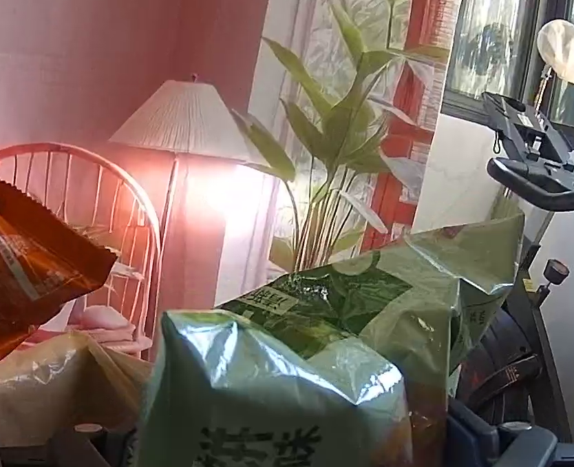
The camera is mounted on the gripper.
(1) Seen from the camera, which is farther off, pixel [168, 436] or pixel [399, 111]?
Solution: I think pixel [399, 111].
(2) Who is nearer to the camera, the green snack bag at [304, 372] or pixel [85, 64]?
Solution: It looks like the green snack bag at [304, 372] is nearer.
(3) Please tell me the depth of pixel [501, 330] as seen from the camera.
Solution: The camera is 41.3 inches from pixel [501, 330].
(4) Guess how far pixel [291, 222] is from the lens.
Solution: It's about 37.0 inches away.
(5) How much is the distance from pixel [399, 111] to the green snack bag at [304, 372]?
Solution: I'd say 35.8 inches.
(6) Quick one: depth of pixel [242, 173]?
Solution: The depth is 34.8 inches.
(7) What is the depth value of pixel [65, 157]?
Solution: Its depth is about 30.6 inches.
